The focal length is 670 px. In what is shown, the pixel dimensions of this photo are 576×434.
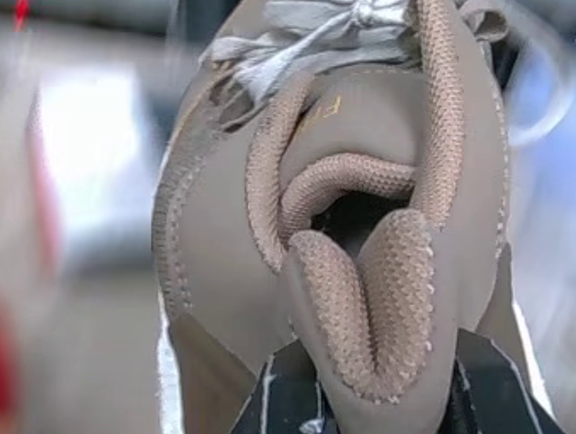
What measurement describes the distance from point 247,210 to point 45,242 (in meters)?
0.244

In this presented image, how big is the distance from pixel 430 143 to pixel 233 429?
5.3 centimetres

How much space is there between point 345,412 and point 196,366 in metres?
0.048

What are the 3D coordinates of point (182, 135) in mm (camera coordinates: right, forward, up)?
(-20, 127, 15)

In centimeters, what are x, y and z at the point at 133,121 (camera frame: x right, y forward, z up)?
(-9.0, 39.7, 5.4)

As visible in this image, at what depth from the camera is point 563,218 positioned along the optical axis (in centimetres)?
28.3

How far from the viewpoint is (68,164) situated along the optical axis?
13.77 inches

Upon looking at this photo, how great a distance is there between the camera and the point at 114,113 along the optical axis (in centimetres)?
40.4

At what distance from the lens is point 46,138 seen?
1.208ft

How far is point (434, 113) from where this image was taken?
0.100 meters

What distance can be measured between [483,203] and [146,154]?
0.295 meters

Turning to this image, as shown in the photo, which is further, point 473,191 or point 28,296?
point 28,296

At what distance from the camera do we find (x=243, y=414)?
0.216 ft

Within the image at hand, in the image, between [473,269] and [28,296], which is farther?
[28,296]

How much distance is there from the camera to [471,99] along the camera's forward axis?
0.334ft

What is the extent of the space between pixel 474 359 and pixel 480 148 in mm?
38

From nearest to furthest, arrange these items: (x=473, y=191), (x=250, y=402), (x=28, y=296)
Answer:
(x=250, y=402)
(x=473, y=191)
(x=28, y=296)

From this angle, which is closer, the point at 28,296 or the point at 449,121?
the point at 449,121

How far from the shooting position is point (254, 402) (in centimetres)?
6.7

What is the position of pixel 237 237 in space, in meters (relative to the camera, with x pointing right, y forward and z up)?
(-0.008, 0.102, -0.003)

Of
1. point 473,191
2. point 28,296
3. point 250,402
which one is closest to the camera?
point 250,402

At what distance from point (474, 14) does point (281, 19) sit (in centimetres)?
3.7

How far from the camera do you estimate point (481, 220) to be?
94mm
